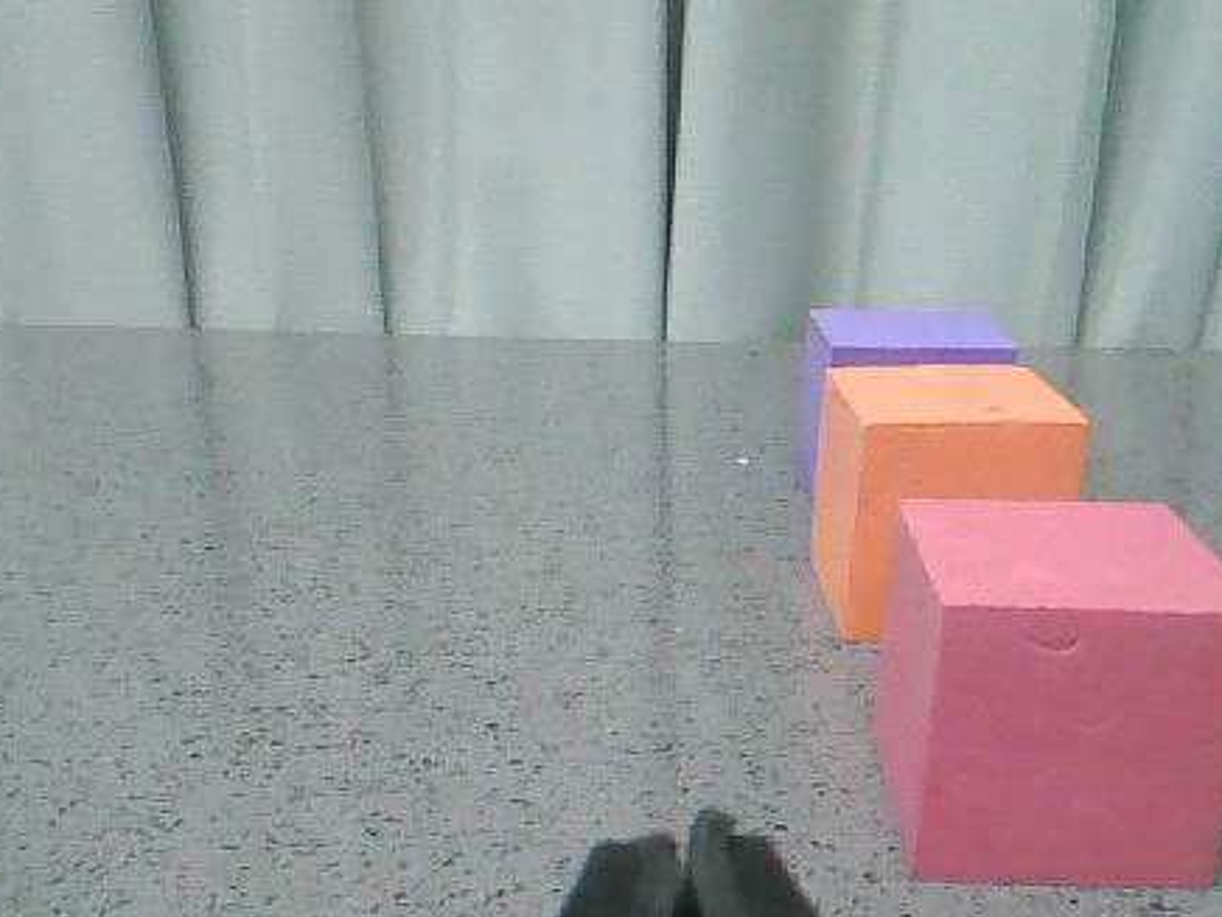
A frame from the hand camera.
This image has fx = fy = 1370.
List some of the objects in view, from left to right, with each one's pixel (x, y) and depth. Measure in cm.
purple block: [833, 335], 45.4 cm
orange block: [889, 436], 35.1 cm

